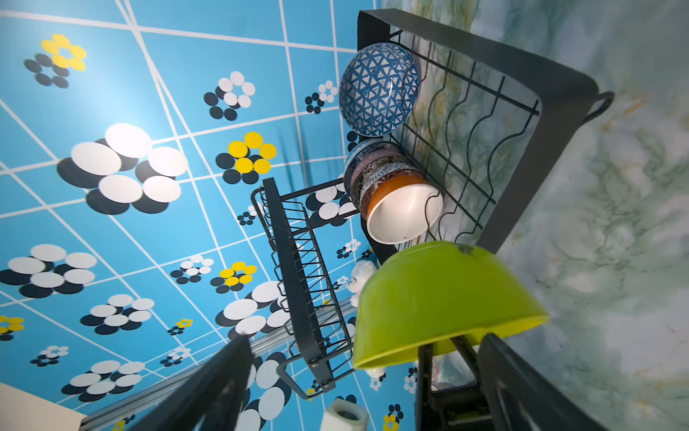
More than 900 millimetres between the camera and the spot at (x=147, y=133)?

No.

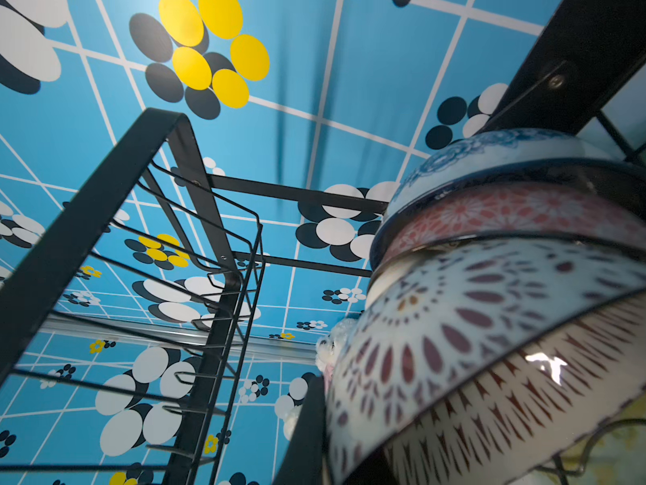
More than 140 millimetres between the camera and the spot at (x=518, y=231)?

No.

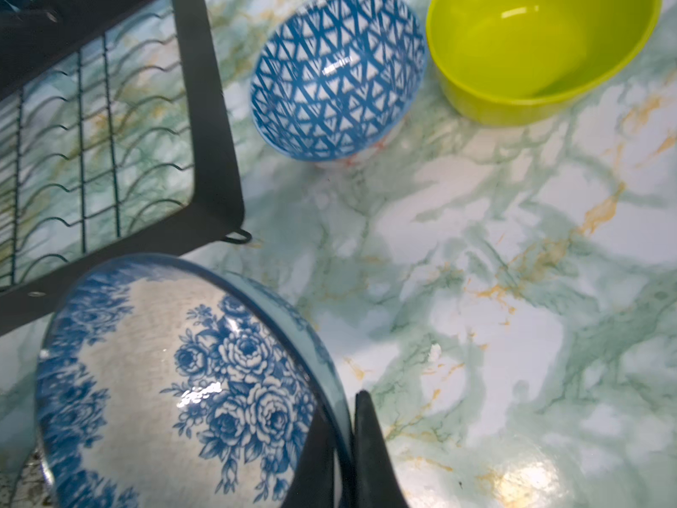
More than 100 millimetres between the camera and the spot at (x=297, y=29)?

Yes.

